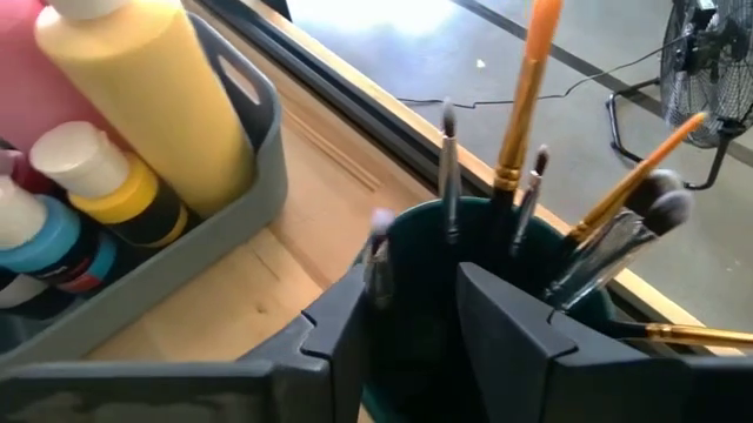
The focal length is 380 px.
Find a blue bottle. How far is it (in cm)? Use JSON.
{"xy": [59, 250], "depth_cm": 16.8}
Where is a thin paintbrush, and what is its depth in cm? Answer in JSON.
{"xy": [502, 212], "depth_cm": 12.2}
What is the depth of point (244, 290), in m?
0.229
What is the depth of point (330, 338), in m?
0.064
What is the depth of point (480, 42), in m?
1.662
